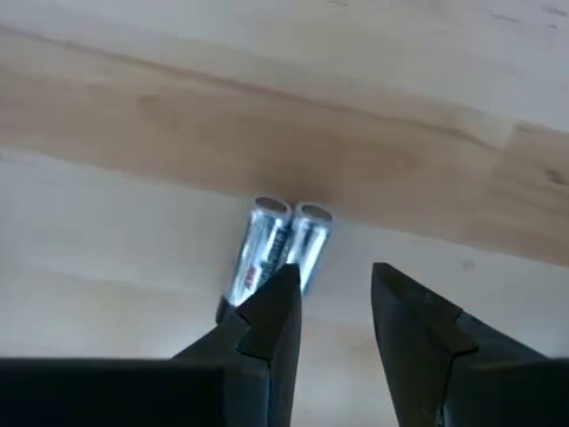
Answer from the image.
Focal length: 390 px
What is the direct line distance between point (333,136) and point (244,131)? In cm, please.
About 2.7 centimetres.
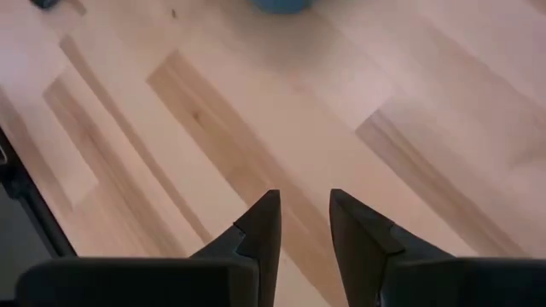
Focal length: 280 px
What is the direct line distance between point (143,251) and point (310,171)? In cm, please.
About 14.4 centimetres.
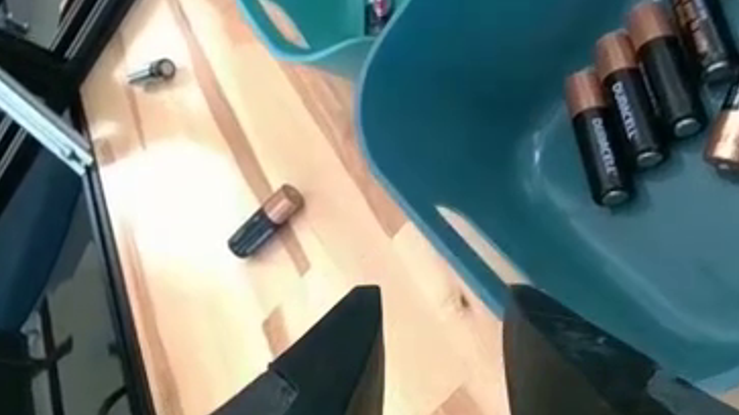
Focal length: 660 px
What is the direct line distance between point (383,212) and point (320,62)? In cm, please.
About 8.8 centimetres.
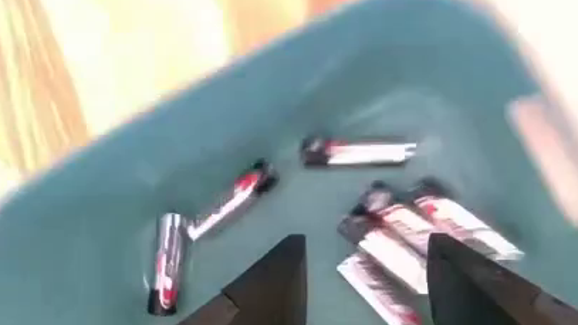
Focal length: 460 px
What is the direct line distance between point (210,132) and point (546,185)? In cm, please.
About 14.4 centimetres.
